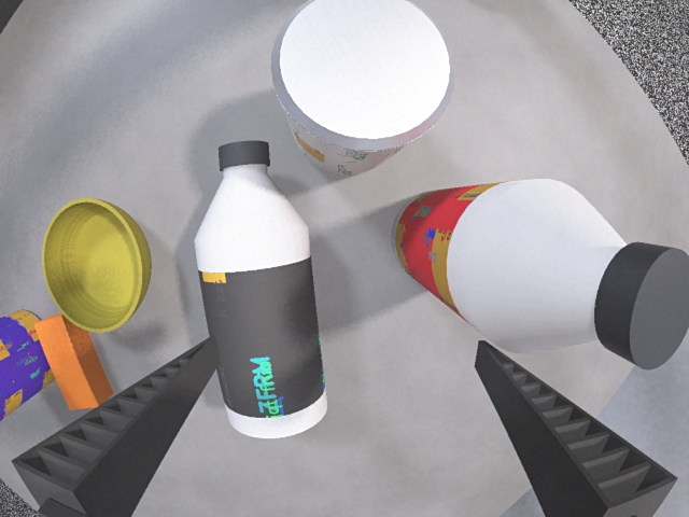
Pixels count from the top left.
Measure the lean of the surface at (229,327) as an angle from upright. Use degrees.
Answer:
70
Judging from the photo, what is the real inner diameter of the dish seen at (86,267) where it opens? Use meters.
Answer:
0.089
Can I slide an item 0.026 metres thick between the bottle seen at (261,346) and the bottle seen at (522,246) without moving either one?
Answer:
yep
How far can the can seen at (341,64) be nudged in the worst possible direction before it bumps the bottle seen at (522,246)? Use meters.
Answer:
0.031
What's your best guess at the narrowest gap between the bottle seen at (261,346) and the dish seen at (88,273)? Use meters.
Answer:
0.043
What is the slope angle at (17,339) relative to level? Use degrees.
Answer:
90
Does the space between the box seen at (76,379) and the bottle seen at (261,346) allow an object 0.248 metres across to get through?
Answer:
nope
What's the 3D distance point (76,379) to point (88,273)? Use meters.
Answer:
0.087
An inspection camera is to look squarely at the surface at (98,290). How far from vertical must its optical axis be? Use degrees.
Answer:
0
